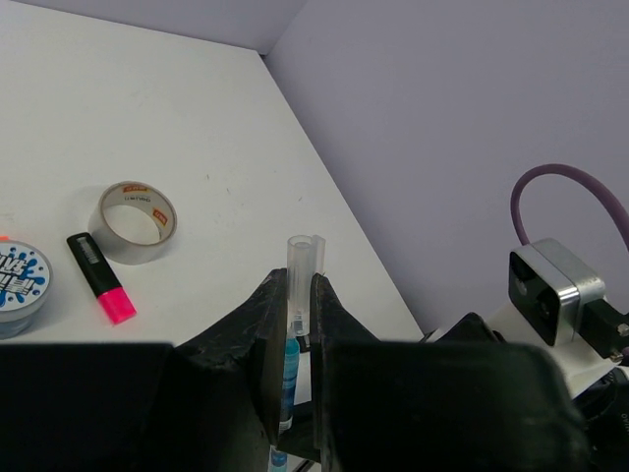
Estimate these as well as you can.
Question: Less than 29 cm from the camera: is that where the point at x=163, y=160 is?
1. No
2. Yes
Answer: 1

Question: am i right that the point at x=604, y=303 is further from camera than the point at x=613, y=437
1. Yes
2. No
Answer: 2

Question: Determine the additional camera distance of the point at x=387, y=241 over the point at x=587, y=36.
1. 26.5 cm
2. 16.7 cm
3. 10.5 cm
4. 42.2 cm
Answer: 1

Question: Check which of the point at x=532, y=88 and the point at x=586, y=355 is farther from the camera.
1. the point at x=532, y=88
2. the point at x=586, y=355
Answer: 1

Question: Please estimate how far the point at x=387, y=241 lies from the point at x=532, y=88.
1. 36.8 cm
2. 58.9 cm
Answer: 1

